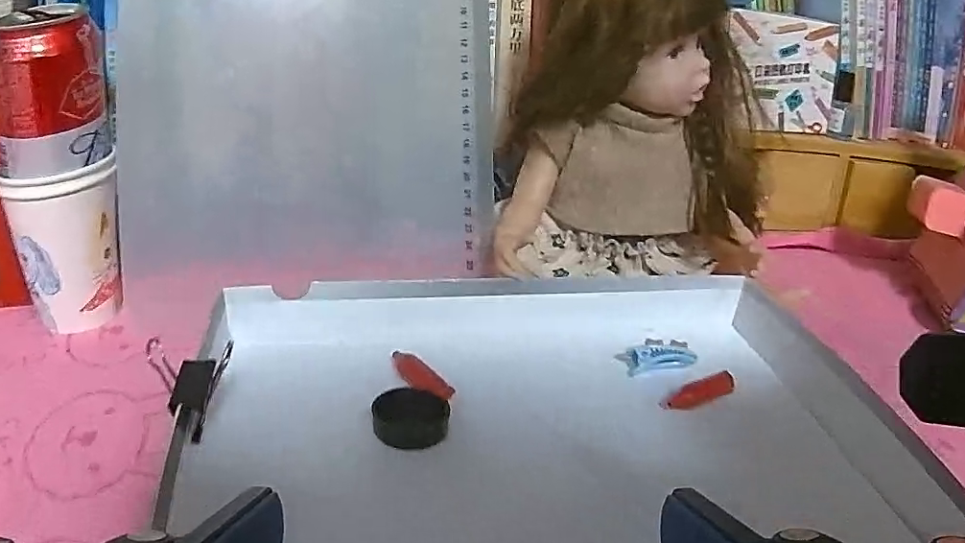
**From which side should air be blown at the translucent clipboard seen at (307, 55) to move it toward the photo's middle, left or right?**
Left

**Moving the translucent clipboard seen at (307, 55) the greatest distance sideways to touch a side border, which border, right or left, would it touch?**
Right

